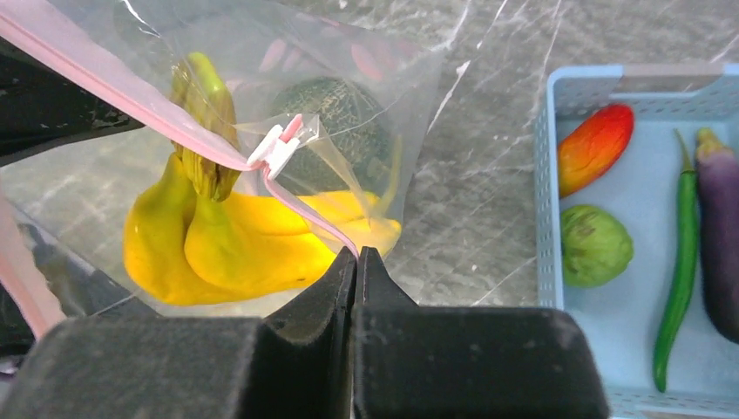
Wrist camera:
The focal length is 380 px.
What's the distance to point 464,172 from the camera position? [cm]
About 41.3 cm
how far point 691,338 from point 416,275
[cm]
About 26.3 cm
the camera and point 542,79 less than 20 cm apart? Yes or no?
No
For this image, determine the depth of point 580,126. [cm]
About 37.1 cm
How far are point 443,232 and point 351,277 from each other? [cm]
About 30.4 cm
